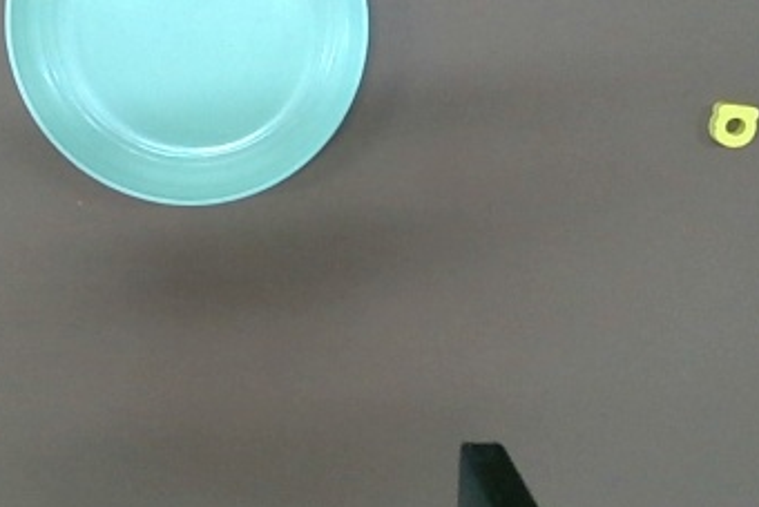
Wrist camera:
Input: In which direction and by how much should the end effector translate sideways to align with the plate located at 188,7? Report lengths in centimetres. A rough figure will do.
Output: left: 3 centimetres
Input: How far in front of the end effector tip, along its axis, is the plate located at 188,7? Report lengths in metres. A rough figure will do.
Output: around 0.33 metres
